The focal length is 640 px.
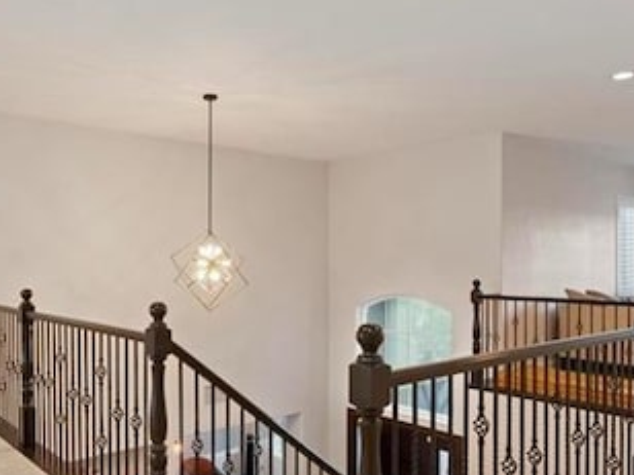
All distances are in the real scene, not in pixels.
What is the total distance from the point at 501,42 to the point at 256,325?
4773 mm

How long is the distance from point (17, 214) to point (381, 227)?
4266mm

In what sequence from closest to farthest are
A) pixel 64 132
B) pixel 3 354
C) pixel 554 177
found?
pixel 3 354 < pixel 64 132 < pixel 554 177

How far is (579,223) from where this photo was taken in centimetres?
820

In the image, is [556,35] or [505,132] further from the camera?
[505,132]

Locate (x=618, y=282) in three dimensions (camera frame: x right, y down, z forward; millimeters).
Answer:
(4115, 631, 9058)

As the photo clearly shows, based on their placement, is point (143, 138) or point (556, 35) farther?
point (143, 138)

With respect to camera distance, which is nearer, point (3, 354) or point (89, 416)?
point (89, 416)

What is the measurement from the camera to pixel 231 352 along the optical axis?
755 cm

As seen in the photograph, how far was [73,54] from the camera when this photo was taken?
4.18 m

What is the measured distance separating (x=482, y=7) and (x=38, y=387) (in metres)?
4.03

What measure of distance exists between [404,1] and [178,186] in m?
4.22

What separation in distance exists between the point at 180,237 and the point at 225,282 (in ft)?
2.38

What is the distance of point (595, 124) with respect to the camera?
6.60 meters

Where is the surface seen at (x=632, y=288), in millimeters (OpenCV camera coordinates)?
(4513, 750, 9492)

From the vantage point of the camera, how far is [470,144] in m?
7.17

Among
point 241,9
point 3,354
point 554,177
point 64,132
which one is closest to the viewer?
point 241,9

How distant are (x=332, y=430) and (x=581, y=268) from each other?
379 cm

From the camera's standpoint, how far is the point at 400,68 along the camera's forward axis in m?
4.65

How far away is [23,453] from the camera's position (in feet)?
13.4

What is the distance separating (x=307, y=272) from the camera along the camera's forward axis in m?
8.49

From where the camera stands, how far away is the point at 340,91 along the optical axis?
523cm

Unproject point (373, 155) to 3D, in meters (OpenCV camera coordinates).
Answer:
(0.69, -1.04, 8.17)
